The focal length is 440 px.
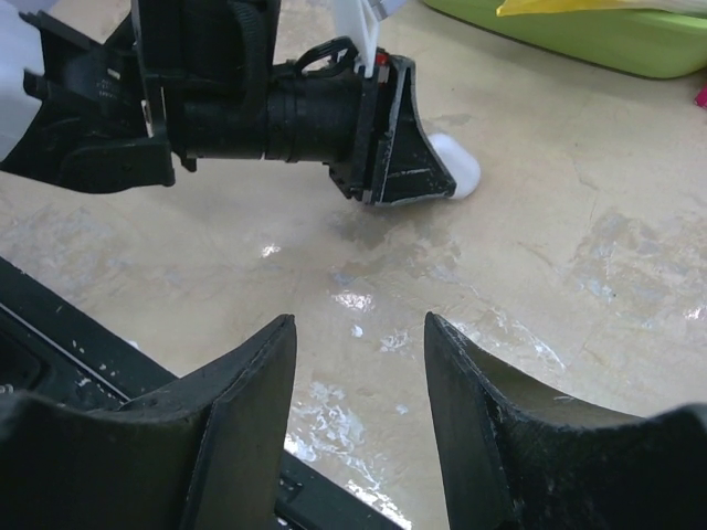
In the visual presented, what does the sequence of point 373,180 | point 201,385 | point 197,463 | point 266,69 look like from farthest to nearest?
point 373,180 → point 266,69 → point 201,385 → point 197,463

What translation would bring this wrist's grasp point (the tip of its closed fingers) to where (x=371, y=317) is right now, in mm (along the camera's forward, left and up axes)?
(209, -9, -20)

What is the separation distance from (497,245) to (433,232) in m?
0.054

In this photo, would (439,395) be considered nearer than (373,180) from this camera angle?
Yes

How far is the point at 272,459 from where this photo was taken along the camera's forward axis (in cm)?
11.0

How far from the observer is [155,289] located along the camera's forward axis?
0.399 m

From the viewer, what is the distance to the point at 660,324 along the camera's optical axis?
32.2 cm

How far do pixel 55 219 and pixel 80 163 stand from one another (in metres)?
0.273

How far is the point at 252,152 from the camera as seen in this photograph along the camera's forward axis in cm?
27.6

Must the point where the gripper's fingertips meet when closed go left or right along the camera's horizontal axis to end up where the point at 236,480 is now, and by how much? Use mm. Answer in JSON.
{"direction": "left", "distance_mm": 22}

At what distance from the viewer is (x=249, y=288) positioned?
385 mm

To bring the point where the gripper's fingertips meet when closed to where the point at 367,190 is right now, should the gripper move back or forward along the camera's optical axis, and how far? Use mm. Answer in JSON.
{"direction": "forward", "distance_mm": 154}

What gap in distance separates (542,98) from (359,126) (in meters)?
0.223

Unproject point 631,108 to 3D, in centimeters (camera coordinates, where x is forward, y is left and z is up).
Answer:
(38.7, -24.2, 14.7)

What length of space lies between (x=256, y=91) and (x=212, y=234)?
200mm

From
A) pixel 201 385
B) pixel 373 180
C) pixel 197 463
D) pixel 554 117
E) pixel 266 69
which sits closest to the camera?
pixel 197 463

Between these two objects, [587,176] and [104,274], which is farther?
[104,274]

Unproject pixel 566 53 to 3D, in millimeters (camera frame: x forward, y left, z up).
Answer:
(408, -194, 207)

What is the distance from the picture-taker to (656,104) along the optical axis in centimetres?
38.4

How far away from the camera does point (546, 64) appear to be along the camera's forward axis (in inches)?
16.38

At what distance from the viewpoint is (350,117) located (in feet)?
0.920

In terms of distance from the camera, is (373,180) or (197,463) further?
(373,180)

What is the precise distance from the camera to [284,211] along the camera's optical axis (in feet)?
1.332

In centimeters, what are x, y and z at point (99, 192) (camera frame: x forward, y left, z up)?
(24.9, 15.2, 4.6)

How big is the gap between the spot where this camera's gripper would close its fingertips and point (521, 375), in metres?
0.068

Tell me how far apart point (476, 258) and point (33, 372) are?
40.0cm

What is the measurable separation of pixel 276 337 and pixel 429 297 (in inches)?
9.94
